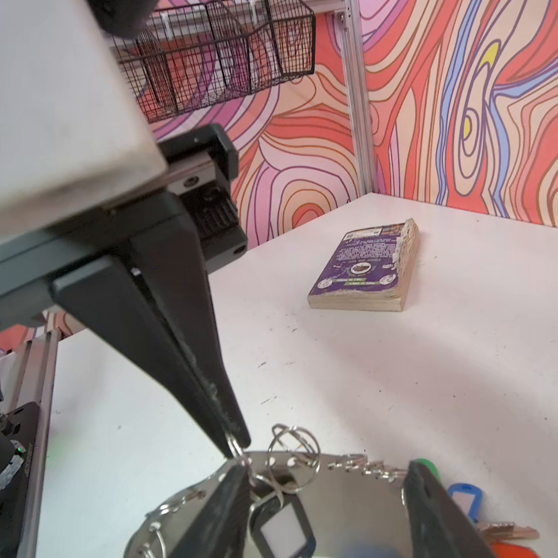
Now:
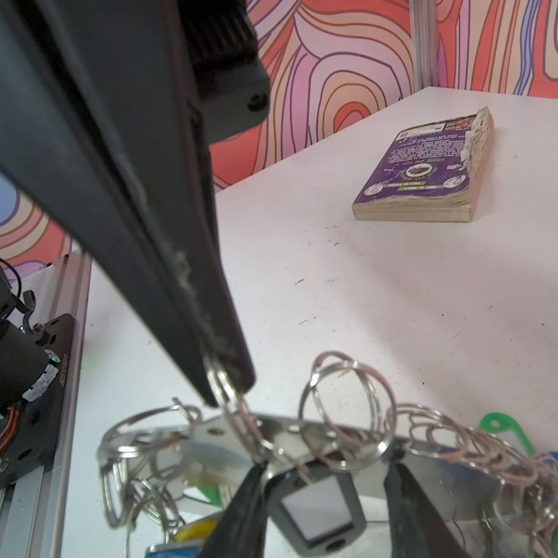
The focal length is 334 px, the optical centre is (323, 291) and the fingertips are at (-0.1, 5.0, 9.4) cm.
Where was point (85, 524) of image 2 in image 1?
out of view
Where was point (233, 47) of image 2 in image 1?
[224, 225]
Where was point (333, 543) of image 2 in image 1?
out of view
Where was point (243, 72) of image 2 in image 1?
[231, 236]
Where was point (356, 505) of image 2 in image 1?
[308, 529]
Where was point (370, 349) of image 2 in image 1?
[322, 423]
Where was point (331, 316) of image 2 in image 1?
[290, 395]
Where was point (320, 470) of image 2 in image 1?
[281, 498]
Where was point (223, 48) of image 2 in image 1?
[217, 226]
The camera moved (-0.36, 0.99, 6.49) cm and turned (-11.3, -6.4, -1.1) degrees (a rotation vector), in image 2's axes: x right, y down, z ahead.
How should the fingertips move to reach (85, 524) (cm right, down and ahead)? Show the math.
Same point in image 1: out of view, so can't triangulate
Depth by eye ≈ 22.4 cm
Right of the camera ≈ -15.9 cm
Down from the camera ≈ 14.6 cm
Offset = (right, down, depth) - fingertips = (-15.9, 14.6, 22.4) - (-0.1, 5.0, 9.4) = (-15.8, 9.6, 13.0) cm
Between the fingers? no
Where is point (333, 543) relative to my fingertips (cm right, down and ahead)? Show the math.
Same point in image 1: out of view, so can't triangulate
Depth by eye ≈ 9.4 cm
Right of the camera ≈ 0.3 cm
Down from the camera ≈ 6.6 cm
Offset = (right, down, depth) - fingertips = (0.3, 6.6, 9.4) - (-0.1, 5.0, 9.4) = (0.4, 1.6, 0.0) cm
Between the fingers? maybe
